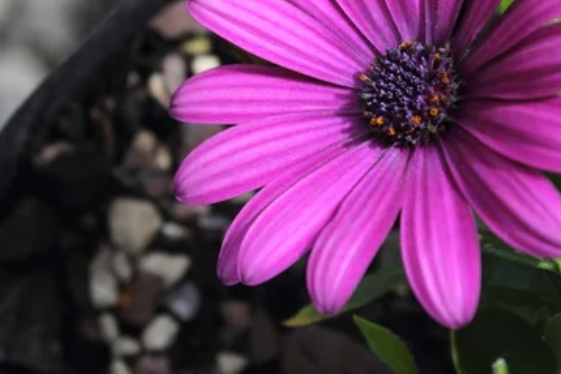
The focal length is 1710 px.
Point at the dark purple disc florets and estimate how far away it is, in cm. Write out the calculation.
Position in the image: (409, 94)
Endpoints: (381, 139), (444, 45)
Size in pixels = √((444 - 381)² + (139 - 45)²) = 113 px
Real size ≈ 1.6 cm
Distance from the camera = focal length · real size / size in pixels = 1710 · 1.6 / 113 = 24.2 cm
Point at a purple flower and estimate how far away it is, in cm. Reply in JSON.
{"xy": [401, 86], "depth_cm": 23.7}
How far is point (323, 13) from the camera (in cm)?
23.4
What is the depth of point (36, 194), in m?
0.30
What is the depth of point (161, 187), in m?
0.30
